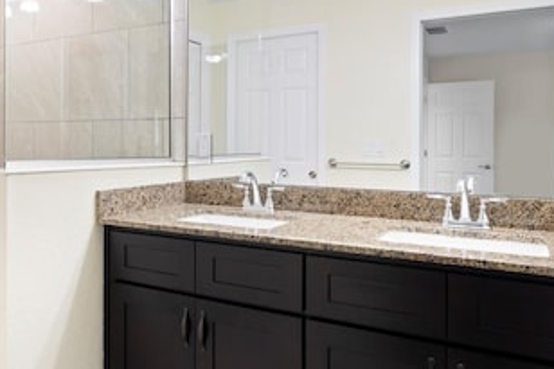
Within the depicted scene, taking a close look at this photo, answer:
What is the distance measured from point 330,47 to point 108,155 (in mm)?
1042

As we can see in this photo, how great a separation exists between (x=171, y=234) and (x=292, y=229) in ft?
1.34

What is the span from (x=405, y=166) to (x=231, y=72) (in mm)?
846

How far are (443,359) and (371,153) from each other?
90 cm

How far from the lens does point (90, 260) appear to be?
6.52 feet

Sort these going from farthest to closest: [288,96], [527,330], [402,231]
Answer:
[288,96] → [402,231] → [527,330]

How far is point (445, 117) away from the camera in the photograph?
207cm

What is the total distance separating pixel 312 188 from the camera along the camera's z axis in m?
2.31

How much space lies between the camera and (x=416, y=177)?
2.14m

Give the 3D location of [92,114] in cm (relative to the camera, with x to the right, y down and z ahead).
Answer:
(-83, -31, 237)

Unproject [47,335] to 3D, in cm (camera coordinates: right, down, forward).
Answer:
(-78, 51, 181)

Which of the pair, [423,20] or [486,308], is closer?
[486,308]

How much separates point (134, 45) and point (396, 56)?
1173 mm

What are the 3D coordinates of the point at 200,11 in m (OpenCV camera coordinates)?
(-0.35, -0.78, 2.43)

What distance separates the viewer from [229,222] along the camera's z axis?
6.64ft

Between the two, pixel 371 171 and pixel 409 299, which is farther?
pixel 371 171

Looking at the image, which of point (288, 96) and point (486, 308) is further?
point (288, 96)

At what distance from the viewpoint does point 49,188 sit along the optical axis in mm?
1784

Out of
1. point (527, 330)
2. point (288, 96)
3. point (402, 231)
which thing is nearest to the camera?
point (527, 330)

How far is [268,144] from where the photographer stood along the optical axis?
239 centimetres

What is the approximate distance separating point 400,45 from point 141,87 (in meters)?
1.14

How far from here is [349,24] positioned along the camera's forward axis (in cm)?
220

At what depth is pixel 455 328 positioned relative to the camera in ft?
4.91
